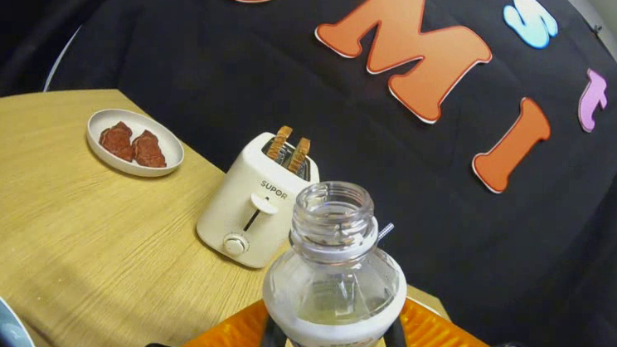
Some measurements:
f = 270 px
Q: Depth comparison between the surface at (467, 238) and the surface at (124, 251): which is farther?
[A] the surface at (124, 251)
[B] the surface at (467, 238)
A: [B] the surface at (467, 238)
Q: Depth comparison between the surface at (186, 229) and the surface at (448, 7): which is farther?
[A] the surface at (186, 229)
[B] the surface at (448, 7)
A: [B] the surface at (448, 7)
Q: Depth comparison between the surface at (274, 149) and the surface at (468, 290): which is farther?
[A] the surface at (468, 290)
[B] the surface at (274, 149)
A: [A] the surface at (468, 290)
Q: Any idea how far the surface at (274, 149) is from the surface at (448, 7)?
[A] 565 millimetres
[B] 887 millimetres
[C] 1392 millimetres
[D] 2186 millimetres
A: [A] 565 millimetres
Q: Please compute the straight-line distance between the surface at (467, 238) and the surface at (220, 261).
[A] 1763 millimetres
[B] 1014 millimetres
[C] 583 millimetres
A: [C] 583 millimetres
